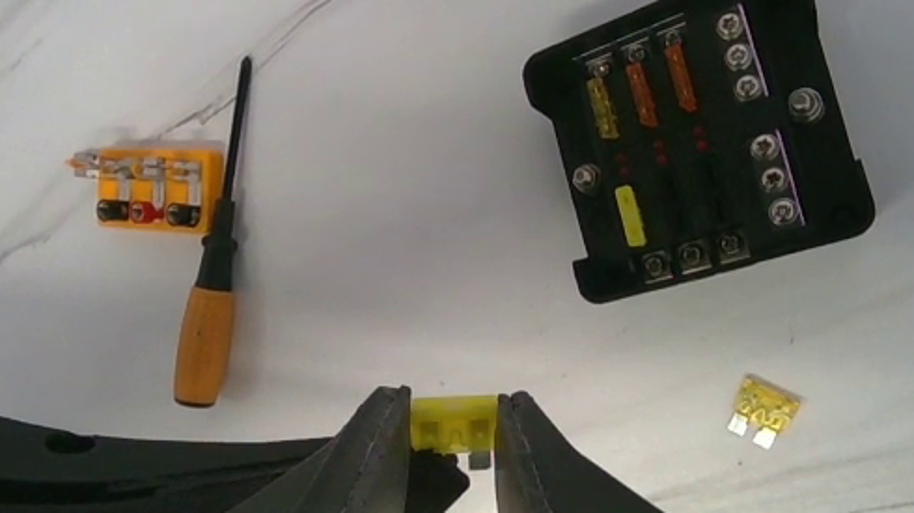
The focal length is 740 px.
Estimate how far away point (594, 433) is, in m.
0.270
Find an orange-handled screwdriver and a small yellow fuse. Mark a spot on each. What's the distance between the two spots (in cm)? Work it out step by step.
Orange-handled screwdriver: pixel (206, 336), depth ≈ 32.7 cm
Small yellow fuse: pixel (765, 405), depth ≈ 24.3 cm
Offset across the image ≈ 21.7 cm
Depth offset = 32.7 − 24.3 = 8.4 cm
Total distance = √(offset across the image² + depth offset²) = √(21.7² + 8.4²) = 23.3 cm
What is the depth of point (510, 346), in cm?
28.2
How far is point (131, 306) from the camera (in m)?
0.374
